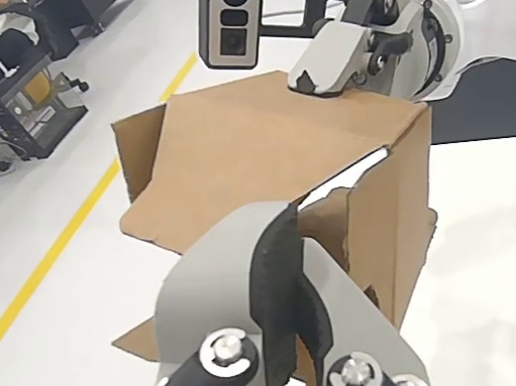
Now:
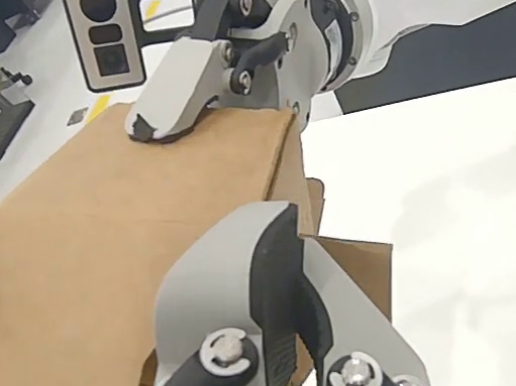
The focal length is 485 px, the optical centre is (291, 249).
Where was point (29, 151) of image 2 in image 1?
[78, 151]
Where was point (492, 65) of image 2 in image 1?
out of view
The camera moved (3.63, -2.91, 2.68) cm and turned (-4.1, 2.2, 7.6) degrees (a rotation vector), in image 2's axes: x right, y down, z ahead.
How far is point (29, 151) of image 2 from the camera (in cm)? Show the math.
Match in image 1: (78, 151)
Lens distortion: small
Corrected for the turn = (78, 151) rotated by (4.1, -2.2, -7.6) degrees = (38, 144)
Disparity in x = 38 − 29 = 9 px, too small to triangulate
Estimated depth ≈ 260.4 cm
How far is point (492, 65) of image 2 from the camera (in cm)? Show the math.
Match in image 1: out of view, so can't triangulate
Estimated depth ≈ 129.0 cm
